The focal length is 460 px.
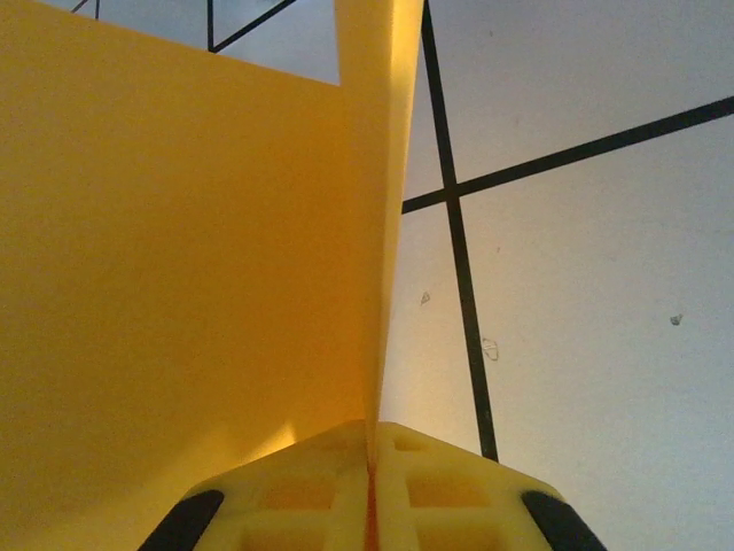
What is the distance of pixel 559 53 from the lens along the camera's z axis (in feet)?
0.383

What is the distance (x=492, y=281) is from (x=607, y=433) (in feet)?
0.140

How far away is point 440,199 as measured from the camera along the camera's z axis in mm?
128

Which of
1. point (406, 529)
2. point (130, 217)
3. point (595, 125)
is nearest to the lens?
point (406, 529)

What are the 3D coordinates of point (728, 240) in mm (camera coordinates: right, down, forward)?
(74, -8, 92)

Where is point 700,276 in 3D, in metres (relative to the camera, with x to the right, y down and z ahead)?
(0.070, 0.000, 0.093)

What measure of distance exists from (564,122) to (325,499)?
0.102m

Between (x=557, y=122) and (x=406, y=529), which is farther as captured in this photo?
(x=557, y=122)

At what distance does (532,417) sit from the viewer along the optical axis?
0.106m

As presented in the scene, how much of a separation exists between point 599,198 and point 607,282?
0.020 metres

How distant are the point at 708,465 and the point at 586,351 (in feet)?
0.098

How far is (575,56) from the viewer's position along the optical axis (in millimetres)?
114

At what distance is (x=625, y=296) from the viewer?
100 mm

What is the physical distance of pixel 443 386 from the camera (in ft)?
0.391

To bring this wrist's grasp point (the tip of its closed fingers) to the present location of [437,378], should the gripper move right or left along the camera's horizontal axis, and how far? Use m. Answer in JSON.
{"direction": "right", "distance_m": 0.018}

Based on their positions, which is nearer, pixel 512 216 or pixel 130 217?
pixel 130 217

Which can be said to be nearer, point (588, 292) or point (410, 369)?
point (588, 292)

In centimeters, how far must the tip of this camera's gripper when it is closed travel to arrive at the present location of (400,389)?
3.3

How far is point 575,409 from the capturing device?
102 millimetres

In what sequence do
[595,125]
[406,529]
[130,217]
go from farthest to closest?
[595,125] → [130,217] → [406,529]

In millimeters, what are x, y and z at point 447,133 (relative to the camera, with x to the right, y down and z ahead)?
(24, -42, 130)

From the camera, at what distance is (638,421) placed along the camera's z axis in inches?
3.74

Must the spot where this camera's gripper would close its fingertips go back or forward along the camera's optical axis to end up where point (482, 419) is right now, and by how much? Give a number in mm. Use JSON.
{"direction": "forward", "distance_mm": 19}

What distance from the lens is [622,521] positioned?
9.4 cm

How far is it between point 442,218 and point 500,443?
60 millimetres

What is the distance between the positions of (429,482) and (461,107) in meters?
0.101

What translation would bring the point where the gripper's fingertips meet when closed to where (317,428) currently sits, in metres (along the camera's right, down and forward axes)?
(-0.013, 0.001, 0.013)
